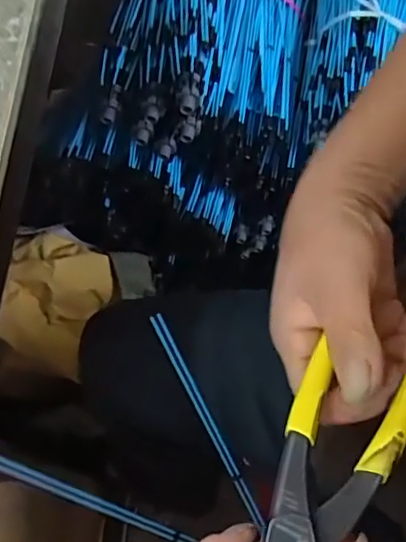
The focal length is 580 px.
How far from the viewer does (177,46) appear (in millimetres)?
585

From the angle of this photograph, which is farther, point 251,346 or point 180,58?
point 180,58

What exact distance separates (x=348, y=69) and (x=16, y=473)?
0.517 meters

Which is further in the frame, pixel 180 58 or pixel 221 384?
pixel 180 58

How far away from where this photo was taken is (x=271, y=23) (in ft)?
2.294

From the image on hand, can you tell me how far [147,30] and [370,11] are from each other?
0.827ft

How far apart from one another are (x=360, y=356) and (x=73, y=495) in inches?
10.35

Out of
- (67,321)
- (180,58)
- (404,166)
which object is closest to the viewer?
(404,166)

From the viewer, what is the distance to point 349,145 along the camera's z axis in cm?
28.7

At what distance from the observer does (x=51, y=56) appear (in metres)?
0.407

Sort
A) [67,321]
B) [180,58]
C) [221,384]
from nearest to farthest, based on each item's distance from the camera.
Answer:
[221,384]
[180,58]
[67,321]

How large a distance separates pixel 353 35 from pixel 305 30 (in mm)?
97

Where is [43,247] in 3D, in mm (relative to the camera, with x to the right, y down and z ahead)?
(-224, -32, 821)

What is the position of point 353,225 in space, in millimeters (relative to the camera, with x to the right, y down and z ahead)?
(70, -21, 266)

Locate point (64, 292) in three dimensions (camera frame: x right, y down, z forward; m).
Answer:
(-0.178, 0.028, 0.753)

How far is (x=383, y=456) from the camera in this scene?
220 millimetres

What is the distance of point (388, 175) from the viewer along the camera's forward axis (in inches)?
11.29

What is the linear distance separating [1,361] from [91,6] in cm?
51.1

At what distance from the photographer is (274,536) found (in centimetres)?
20.1

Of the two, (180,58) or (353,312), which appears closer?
(353,312)

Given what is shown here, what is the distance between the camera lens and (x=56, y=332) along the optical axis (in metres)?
0.772

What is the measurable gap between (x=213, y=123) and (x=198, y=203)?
5.83 inches

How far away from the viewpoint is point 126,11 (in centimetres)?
63.2
